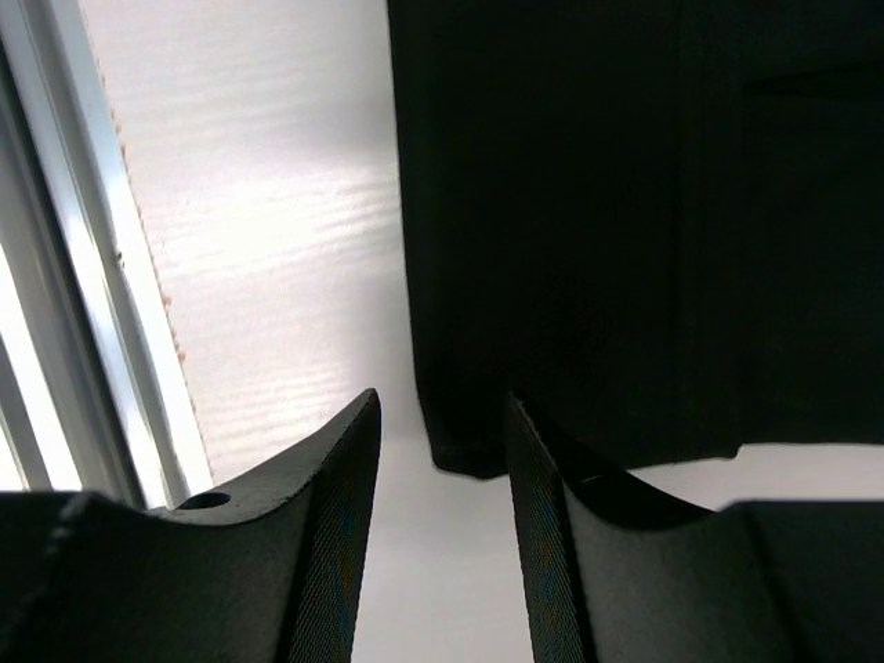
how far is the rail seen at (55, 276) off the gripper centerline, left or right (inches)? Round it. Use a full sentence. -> Seen from the wrist camera, the rail seen at (55, 276) is offset from the fingertips by 5 in to the left.
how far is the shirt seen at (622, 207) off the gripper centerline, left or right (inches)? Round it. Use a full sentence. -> Seen from the wrist camera, the shirt seen at (622, 207) is offset from the fingertips by 2 in to the right.
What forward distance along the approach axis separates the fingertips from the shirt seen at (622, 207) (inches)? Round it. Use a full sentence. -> In the pointing direction, the distance still to close between the jaws and the shirt seen at (622, 207) is 2 in.
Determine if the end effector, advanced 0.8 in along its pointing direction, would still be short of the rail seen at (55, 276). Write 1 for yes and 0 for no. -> 1
